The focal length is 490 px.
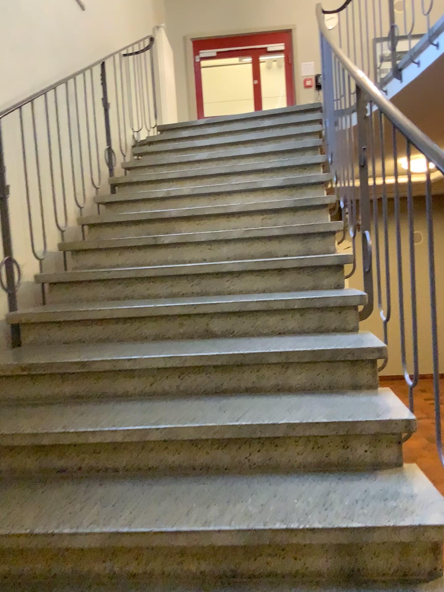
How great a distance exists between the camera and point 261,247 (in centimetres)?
263

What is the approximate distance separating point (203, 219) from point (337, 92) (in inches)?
40.1

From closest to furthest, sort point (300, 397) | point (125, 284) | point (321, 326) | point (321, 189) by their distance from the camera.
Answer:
point (300, 397)
point (321, 326)
point (125, 284)
point (321, 189)

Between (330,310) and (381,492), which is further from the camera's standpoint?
(330,310)

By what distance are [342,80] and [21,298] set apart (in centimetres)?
198

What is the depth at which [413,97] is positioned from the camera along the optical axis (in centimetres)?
370

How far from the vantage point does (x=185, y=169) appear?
379cm

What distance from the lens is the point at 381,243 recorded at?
1736 mm

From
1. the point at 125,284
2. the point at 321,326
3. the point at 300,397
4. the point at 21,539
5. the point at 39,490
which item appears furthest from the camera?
the point at 125,284

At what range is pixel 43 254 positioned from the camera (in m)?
2.85

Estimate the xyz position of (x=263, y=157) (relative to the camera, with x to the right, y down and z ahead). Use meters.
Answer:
(0.32, -0.99, 3.68)

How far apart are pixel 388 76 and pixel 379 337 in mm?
2755

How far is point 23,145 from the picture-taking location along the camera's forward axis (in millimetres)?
2729

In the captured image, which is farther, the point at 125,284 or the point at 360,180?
the point at 125,284

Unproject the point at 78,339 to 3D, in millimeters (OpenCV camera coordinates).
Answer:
(-645, 229, 2230)

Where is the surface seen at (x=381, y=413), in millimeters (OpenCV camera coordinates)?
(507, 393, 1555)

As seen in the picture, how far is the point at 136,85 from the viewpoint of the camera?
4.61 meters

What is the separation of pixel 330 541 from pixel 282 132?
11.5 ft

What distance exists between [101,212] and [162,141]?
1.42m

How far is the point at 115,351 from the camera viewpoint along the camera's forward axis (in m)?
2.08

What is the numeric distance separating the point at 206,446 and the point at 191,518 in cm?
30

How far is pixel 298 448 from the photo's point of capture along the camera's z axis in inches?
61.8

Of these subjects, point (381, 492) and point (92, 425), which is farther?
point (92, 425)
